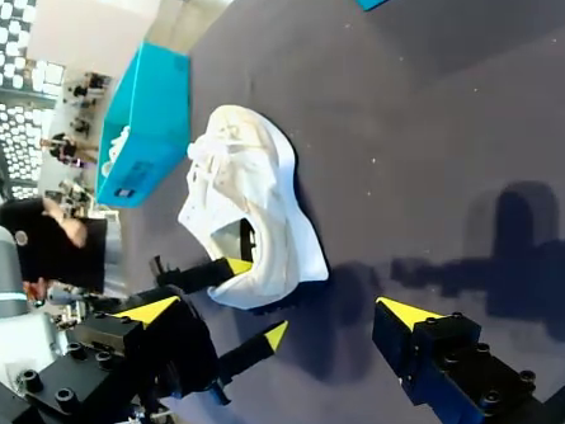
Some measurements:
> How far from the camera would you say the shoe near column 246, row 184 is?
about 26.9 centimetres
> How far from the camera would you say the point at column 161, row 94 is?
about 49.9 centimetres
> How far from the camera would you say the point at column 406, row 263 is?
about 23.2 centimetres
